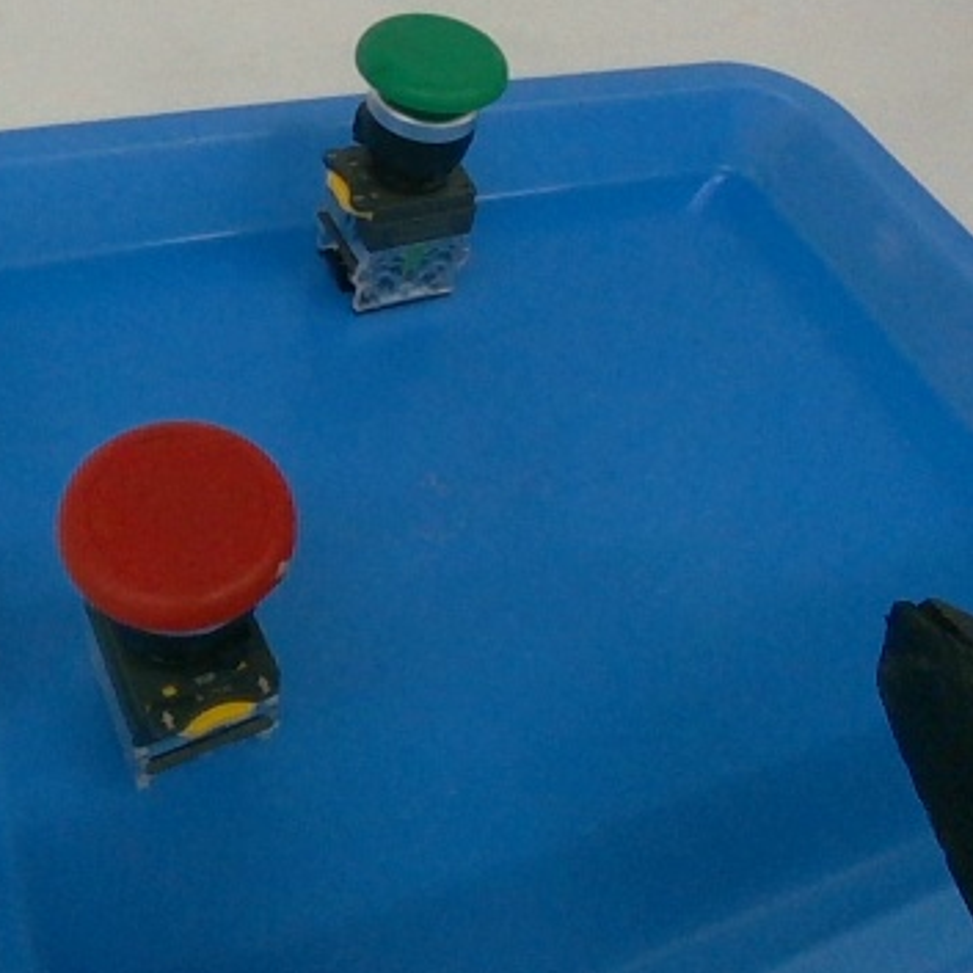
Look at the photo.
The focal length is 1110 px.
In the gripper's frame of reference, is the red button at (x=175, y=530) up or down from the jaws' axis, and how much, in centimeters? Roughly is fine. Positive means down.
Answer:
4
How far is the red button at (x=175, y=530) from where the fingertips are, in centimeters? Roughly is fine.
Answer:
8
